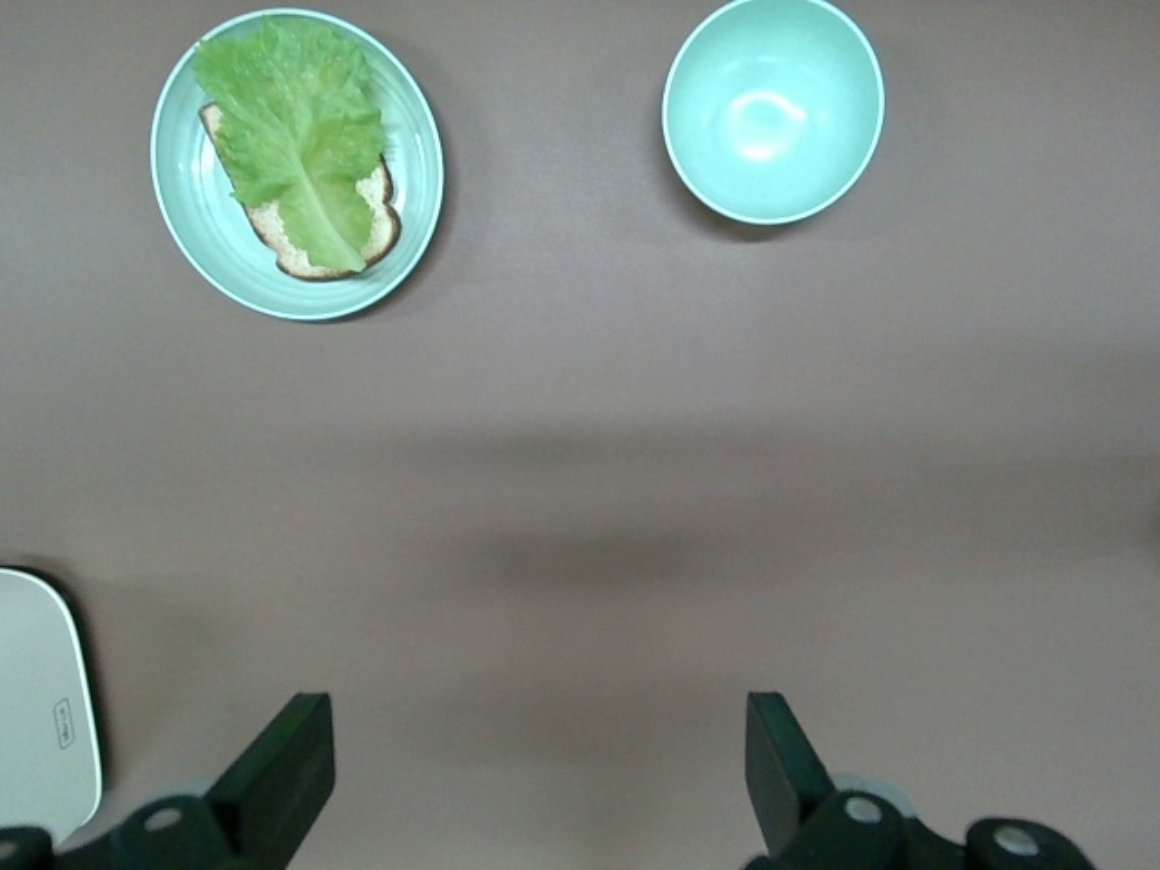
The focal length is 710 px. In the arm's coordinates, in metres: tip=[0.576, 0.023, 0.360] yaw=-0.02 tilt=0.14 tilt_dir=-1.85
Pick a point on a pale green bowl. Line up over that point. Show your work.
Pale green bowl: at (774, 95)
Spot straight below the gripper: (589, 417)
Gap right in the picture ≈ 0.126 m
Gap up in the picture ≈ 0.218 m
Picture right, in the arm's axes = (cos(yaw), sin(yaw)) = (cos(-0.02), sin(-0.02)) = (1.000, -0.020)
Picture up, in the arm's axes = (-sin(yaw), cos(yaw)) = (0.020, 1.000)
Move = gap right × picture right + gap up × picture up = 0.126 × (1.000, -0.020) + 0.218 × (0.020, 1.000) = (0.130, 0.215) m
Target = tip + move = (0.576, 0.023) + (0.130, 0.215) = (0.706, 0.238) m
Distance to move = √(0.130² + 0.215²) = 0.251 m
Lined up before moving (within 0.02 m)? 0.251 ≥ 0.02, so no
